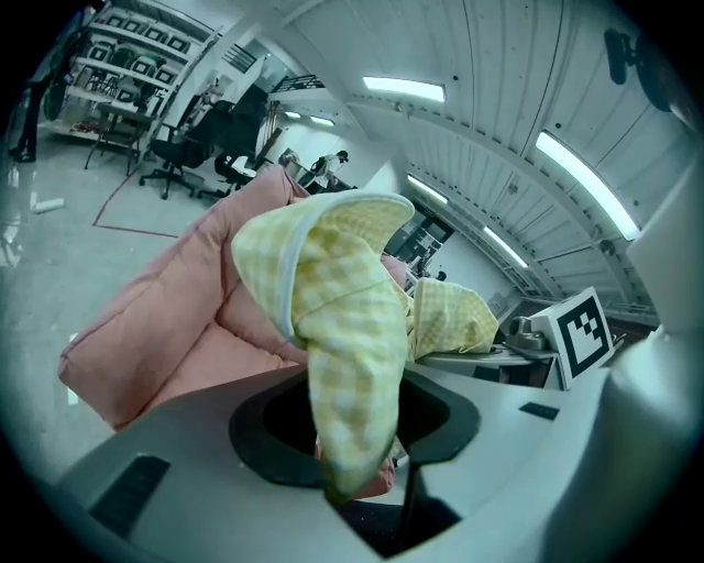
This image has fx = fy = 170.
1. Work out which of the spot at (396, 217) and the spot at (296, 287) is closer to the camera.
the spot at (296, 287)
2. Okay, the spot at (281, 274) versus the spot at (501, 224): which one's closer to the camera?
the spot at (281, 274)
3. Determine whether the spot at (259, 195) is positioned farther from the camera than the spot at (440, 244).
nope
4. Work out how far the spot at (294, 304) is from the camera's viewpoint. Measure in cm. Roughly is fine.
8 cm
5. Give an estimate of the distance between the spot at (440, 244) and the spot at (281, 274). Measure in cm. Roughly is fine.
520 cm
